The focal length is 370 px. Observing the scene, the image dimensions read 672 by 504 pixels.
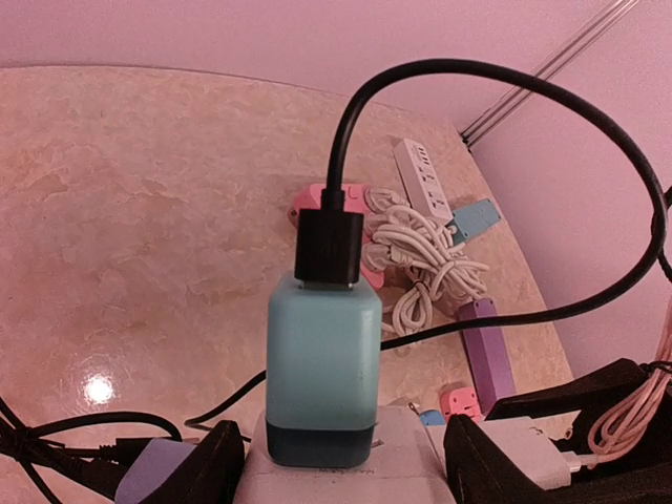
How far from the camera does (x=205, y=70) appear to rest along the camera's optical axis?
459mm

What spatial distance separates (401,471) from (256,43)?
52.0cm

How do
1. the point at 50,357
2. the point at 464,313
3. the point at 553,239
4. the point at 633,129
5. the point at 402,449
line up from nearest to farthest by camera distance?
the point at 402,449 < the point at 50,357 < the point at 464,313 < the point at 633,129 < the point at 553,239

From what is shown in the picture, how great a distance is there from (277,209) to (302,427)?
0.350 meters

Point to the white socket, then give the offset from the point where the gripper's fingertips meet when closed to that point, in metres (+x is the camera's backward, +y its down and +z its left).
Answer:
(424, 184), offset (-0.447, -0.153, -0.130)

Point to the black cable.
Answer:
(442, 70)

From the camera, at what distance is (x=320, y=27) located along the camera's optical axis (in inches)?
18.14

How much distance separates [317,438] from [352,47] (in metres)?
0.562

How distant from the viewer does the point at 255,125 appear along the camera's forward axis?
18.19 inches

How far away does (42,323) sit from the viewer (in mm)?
232

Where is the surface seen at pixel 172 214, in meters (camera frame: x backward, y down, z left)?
(-0.343, -0.038, 0.163)

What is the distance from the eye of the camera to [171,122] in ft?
1.284

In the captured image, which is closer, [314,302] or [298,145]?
[314,302]

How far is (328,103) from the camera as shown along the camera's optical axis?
0.571m

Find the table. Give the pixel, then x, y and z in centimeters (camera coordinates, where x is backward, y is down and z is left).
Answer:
(126,209), at (-31.7, -4.2, 20.3)

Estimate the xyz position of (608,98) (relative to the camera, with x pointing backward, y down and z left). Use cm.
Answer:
(-57.2, -31.6, -55.5)

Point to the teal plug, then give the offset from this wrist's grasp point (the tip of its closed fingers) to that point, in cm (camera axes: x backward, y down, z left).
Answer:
(321,368), offset (1.1, -2.4, 0.5)

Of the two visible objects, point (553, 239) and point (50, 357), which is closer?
point (50, 357)

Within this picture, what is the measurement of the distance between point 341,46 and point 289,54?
0.268 ft

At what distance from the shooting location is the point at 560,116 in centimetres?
67.1

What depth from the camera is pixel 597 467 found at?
0.100 m
